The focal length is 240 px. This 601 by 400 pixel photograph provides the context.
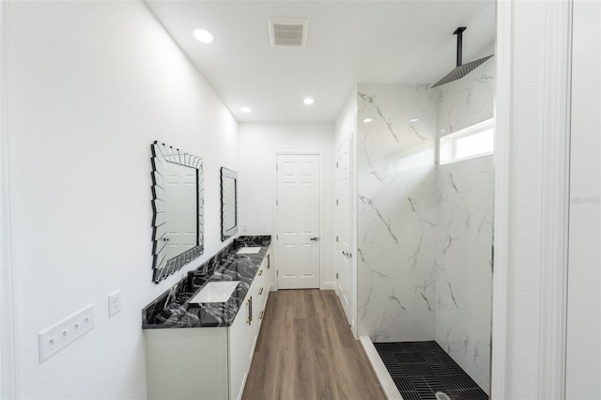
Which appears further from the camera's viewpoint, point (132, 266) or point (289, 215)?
point (289, 215)

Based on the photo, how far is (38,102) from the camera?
863 millimetres

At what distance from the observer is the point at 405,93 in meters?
2.60

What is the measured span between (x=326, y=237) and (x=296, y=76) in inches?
96.3

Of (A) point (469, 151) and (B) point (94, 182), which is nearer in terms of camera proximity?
(B) point (94, 182)

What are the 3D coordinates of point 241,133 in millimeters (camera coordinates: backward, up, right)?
(-3896, 1076, -953)

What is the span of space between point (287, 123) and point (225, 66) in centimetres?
179

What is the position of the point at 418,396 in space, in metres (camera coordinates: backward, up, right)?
(-1.90, -1.56, 0.94)

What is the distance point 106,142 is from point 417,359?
3032 mm

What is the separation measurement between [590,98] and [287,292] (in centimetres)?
385

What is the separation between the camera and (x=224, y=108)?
3.16 metres

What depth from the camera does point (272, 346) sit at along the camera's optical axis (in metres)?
2.49

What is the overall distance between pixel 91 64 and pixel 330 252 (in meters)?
3.52

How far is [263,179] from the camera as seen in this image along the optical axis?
3.93 m

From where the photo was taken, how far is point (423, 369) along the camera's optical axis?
87.3 inches

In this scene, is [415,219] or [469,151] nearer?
[469,151]

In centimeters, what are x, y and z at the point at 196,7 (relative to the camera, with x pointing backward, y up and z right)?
(-151, 121, -65)

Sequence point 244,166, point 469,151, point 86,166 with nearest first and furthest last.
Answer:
point 86,166
point 469,151
point 244,166

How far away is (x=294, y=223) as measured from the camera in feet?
13.0

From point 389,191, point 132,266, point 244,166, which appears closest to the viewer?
point 132,266

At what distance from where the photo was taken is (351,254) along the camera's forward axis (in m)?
2.83

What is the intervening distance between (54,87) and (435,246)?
311cm

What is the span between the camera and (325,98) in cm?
295
